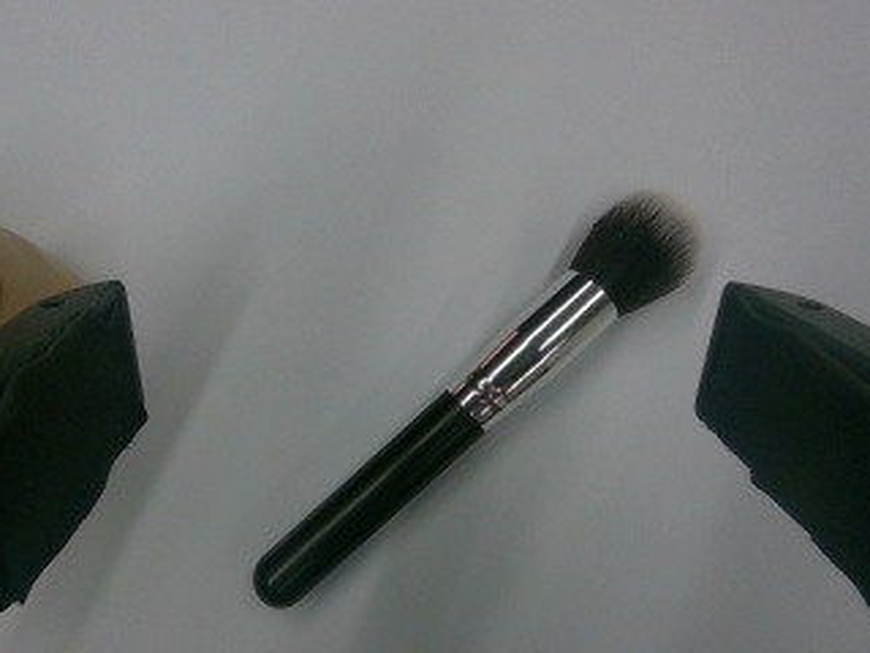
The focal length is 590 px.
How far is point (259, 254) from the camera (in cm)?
20.1
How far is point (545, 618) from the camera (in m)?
0.17
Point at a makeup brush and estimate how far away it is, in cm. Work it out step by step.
Location: (632, 265)
Endpoints: (256, 571), (684, 214)
Size in pixels = √((684 − 256)² + (571 − 214)²) = 557 px
Physical size ≈ 15.5 cm
Depth = focal length × physical size ÷ size in pixels = 590 × 15.5 ÷ 557 = 16.4 cm
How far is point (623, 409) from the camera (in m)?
0.17
